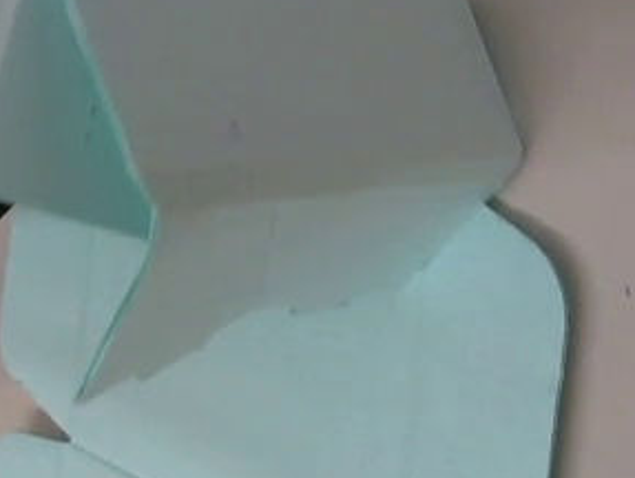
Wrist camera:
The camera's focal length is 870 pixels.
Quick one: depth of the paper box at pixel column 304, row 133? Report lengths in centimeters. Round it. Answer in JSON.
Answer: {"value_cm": 14}
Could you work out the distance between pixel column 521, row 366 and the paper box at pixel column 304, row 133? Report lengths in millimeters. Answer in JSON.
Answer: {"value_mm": 76}
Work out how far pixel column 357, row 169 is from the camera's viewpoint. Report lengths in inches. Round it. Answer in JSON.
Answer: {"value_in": 6}
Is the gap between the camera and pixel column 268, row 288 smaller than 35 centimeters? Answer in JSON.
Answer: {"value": true}
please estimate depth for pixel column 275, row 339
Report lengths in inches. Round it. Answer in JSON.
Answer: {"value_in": 9}
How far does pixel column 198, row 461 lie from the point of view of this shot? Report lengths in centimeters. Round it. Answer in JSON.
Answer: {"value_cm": 25}
